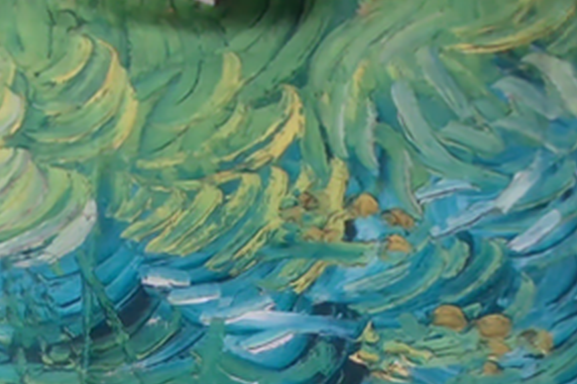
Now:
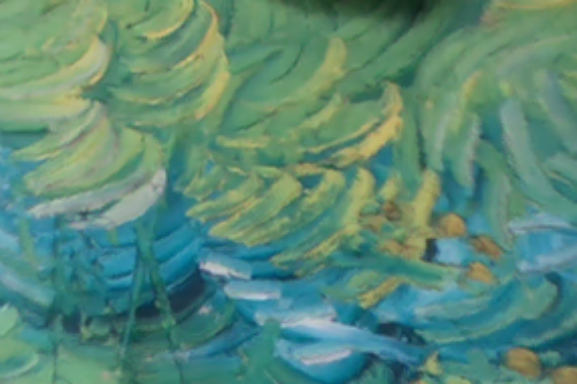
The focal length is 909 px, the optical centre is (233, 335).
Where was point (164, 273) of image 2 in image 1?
[111, 294]
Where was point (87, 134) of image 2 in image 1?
[16, 179]
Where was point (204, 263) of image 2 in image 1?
[146, 278]
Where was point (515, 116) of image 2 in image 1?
[405, 95]
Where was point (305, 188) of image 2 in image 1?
[225, 194]
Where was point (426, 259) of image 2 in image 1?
[347, 239]
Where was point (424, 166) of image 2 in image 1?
[331, 155]
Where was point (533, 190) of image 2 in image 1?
[433, 160]
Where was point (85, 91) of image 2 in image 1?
[7, 141]
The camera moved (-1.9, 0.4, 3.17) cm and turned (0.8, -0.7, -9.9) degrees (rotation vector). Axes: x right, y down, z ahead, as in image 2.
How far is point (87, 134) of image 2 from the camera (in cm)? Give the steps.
In image 1: (16, 179)
Lens distortion: small
With the camera's turn undone = (16, 179) rotated by (-0.8, 0.7, 9.9) degrees = (57, 159)
Disparity in x = 57 - 87 = -30 px
Pixels from centre = 57 - 233 = -176 px
Depth = (focal length * move right - pixels from centre * move ahead) / disparity = (909 * (-1.9) - (-176) * 3.17) / (-30) = (-1727.1 - (-557.92)) / (-30) = -1169.18 / (-30) = 39.0 cm
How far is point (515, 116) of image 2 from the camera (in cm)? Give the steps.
In image 1: (405, 95)
Lens distortion: small
With the camera's turn undone = (405, 95) rotated by (-0.8, 0.7, 9.9) degrees = (454, 142)
Disparity in x = 454 - 515 = -61 px
Pixels from centre = 454 - 233 = 221 px
Depth = (focal length * move right - pixels from centre * move ahead) / disparity = (909 * (-1.9) - 221 * 3.17) / (-61) = (-1727.1 - 700.57) / (-61) = -2427.67 / (-61) = 39.8 cm
